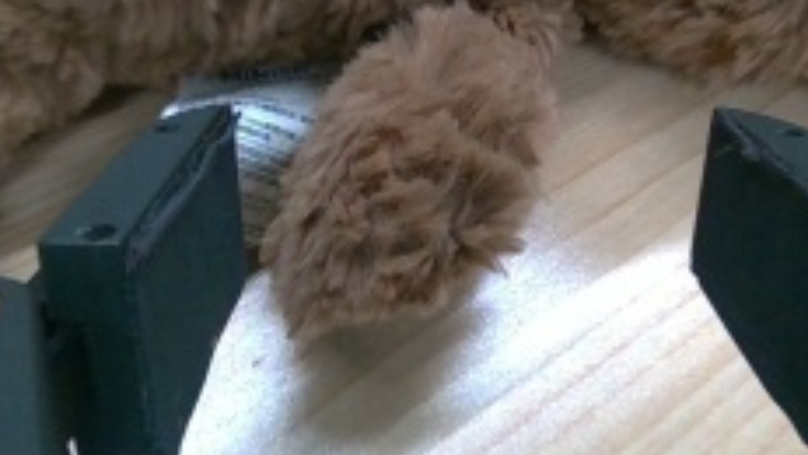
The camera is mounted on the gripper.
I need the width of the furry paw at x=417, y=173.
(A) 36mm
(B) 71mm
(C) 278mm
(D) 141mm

(A)

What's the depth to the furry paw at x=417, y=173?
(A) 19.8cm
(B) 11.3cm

(B)

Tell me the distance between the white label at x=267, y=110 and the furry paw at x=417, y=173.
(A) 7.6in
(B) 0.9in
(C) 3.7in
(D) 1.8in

(D)

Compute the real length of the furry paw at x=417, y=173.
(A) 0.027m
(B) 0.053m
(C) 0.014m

(B)

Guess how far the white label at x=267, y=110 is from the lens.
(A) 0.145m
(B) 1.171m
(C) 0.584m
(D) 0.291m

(A)

